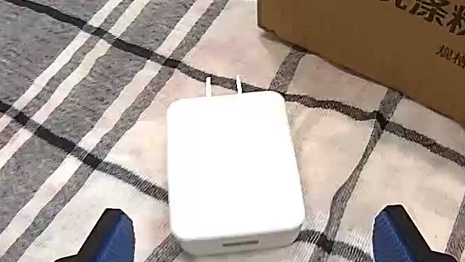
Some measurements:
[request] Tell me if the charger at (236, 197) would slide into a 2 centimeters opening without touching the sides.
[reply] no
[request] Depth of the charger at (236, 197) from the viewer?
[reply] Somewhere near 14.0 centimeters.
